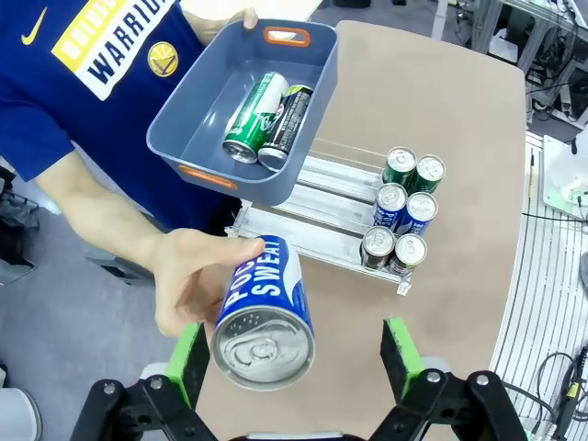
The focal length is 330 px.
**will need to grip the dark can, how wide is it**
Around 3.3cm

